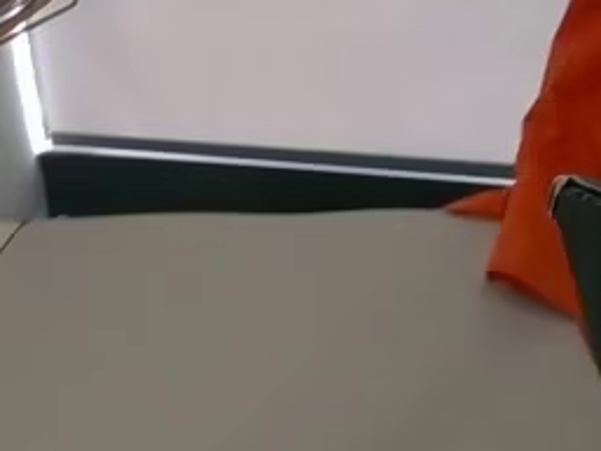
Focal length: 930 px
Query: Which one is closer up, pixel (506, 248) or pixel (562, 202)?
Result: pixel (562, 202)
Query: Check: pixel (595, 211) nearer than 0.04 meters to camera?
Result: No.
Query: Work out whether pixel (592, 262) or pixel (564, 80) is the more distant one.
Result: pixel (564, 80)
Query: Is pixel (3, 12) more than 0.5 meters from where the picture was taken?
Result: Yes.
